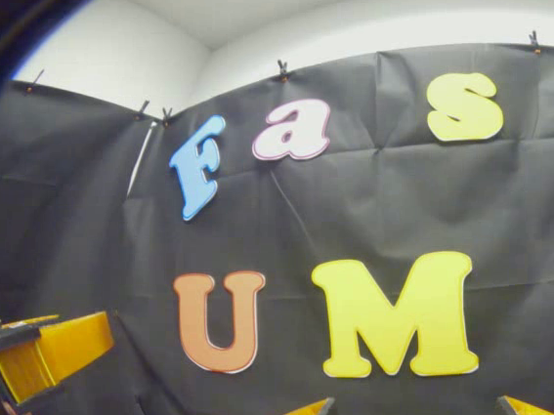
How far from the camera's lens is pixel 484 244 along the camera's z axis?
0.545 metres

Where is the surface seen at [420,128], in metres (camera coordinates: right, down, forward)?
(0.324, -0.235, 0.719)

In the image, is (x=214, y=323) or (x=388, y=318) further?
(x=214, y=323)

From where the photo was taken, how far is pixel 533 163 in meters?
0.546

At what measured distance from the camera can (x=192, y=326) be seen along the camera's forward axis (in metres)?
0.856

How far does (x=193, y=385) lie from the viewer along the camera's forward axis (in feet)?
2.595

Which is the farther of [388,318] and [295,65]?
[295,65]

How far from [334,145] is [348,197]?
0.603 ft

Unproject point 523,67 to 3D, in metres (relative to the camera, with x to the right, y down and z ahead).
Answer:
(0.588, -0.510, 0.643)

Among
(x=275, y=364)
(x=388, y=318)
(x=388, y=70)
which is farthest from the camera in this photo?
(x=388, y=70)

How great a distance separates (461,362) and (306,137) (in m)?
0.749

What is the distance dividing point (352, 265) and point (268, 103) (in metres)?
0.676

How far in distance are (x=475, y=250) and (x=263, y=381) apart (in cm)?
62.1

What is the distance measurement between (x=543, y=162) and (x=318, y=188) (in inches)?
21.11

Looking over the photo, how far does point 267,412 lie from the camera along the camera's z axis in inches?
26.30

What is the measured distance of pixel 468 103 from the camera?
68.3 centimetres

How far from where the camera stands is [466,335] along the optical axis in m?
0.497

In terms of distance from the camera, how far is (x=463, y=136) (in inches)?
25.88

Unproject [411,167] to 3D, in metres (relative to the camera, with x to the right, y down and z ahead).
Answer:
(0.297, -0.114, 0.692)

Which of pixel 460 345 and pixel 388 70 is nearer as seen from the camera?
pixel 460 345

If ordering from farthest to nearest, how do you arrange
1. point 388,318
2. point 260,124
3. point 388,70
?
point 260,124 > point 388,70 > point 388,318

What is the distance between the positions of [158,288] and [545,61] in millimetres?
1360

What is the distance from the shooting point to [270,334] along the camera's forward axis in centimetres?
74.3
